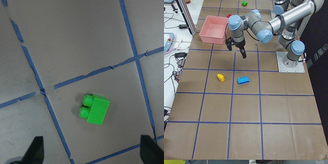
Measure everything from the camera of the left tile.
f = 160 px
Right now, the green block @ (x=95, y=108) is 211 mm from the gripper tips.
